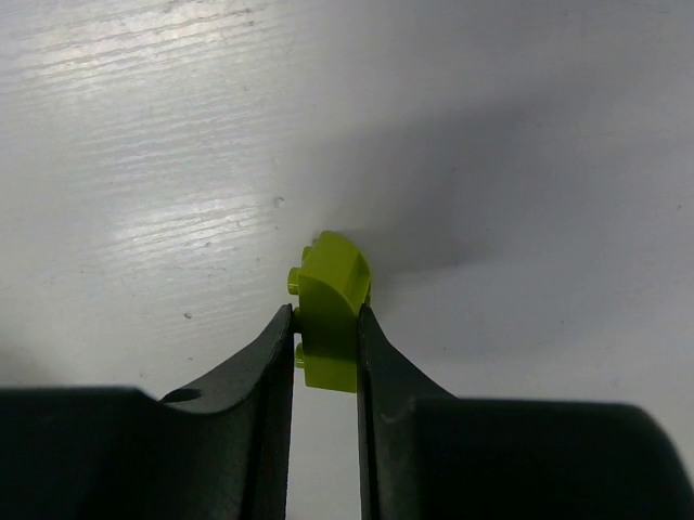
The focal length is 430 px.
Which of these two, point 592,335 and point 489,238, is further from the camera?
point 592,335

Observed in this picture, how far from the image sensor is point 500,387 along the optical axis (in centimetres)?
19.5

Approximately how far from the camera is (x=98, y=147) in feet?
0.46

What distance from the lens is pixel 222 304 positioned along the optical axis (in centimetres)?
17.0

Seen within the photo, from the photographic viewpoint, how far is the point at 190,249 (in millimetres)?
158

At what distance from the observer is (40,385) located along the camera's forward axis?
0.619 feet

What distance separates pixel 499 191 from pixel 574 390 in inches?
4.38

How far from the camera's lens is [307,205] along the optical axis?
0.15m

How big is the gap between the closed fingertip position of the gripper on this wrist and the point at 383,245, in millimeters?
33

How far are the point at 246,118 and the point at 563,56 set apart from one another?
3.97 inches

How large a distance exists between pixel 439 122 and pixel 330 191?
0.04 meters

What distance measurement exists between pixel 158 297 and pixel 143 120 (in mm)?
68

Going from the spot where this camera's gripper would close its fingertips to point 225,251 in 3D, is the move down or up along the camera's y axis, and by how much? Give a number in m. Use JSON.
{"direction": "up", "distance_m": 0.022}

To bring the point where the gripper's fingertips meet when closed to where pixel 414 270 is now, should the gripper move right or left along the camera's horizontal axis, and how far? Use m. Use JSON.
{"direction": "right", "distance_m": 0.033}

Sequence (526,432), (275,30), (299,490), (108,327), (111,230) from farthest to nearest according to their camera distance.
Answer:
(108,327) > (111,230) > (275,30) > (299,490) > (526,432)

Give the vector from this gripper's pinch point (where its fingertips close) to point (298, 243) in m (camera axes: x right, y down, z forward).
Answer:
(-0.011, -0.025, 0.009)

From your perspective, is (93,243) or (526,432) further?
(93,243)

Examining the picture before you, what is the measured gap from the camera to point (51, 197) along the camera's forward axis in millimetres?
148

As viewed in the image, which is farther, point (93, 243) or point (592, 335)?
point (592, 335)

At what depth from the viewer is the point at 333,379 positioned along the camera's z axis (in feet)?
0.28

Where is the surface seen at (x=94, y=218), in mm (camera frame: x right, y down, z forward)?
(-90, -16, 152)

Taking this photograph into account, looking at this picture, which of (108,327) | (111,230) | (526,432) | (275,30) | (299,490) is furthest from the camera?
(108,327)

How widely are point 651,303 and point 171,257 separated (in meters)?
0.20

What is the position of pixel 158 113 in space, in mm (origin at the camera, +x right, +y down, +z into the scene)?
(-60, -48, 135)

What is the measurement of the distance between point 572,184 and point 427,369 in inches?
3.78

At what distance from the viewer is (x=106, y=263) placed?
160 mm

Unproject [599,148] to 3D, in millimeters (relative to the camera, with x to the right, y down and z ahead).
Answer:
(87, -39, 144)
